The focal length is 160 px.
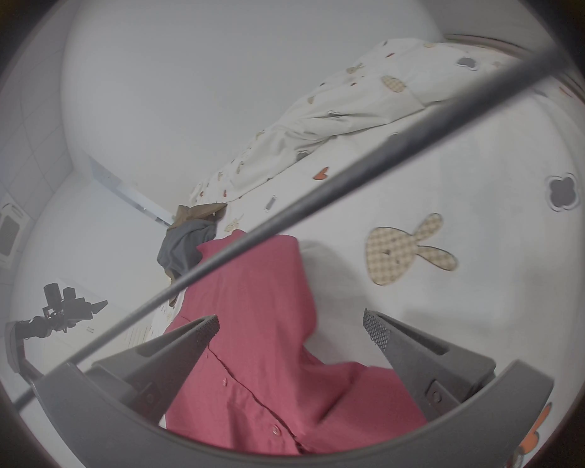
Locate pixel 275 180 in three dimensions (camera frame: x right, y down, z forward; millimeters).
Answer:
(-47, -150, 448)

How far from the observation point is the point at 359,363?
0.338 feet

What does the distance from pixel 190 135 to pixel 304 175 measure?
1140mm

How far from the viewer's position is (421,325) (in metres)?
0.090

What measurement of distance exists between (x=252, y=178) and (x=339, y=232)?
0.450 meters

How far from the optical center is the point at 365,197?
194 mm

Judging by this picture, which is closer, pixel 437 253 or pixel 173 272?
pixel 437 253

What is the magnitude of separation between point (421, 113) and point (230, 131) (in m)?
1.035

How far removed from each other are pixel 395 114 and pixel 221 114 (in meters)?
0.995

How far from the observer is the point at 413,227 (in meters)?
0.132

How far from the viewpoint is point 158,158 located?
1.167 metres

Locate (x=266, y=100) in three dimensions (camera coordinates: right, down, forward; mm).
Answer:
(-138, -706, 717)

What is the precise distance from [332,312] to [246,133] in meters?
1.071

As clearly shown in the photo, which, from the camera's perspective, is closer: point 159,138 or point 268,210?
point 268,210

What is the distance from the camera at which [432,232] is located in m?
0.117

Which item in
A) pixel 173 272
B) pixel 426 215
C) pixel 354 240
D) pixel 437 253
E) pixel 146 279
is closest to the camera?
pixel 437 253

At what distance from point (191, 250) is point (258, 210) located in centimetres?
32.7

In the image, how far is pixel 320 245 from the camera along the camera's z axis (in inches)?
8.08

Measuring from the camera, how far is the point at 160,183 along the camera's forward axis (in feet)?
4.774

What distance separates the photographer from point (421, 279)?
10.7 cm

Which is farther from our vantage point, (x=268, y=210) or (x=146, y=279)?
(x=146, y=279)

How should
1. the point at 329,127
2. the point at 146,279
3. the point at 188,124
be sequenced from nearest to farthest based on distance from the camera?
the point at 329,127 < the point at 188,124 < the point at 146,279

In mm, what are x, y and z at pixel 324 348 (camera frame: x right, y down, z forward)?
(30, 105, 130)
